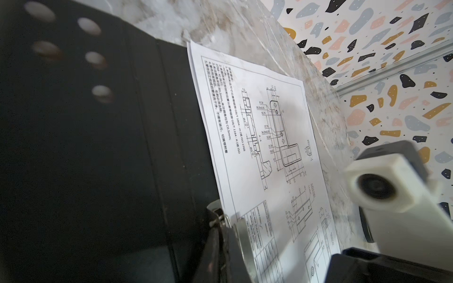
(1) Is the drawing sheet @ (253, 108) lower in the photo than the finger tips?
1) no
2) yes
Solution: 1
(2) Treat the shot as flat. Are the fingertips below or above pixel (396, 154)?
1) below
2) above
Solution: 1
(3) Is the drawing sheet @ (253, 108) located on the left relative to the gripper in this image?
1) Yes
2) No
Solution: 2
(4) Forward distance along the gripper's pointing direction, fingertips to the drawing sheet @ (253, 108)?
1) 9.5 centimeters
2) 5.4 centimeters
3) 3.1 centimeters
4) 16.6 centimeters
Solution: 1
